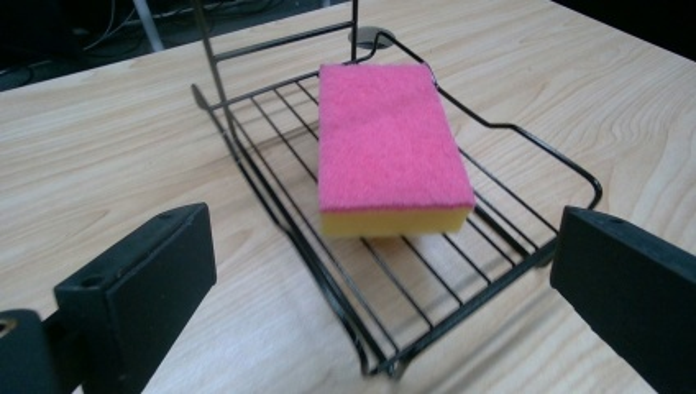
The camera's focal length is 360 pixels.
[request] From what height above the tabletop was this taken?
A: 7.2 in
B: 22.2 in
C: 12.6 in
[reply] A
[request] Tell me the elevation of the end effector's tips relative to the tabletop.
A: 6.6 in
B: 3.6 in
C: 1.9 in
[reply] B
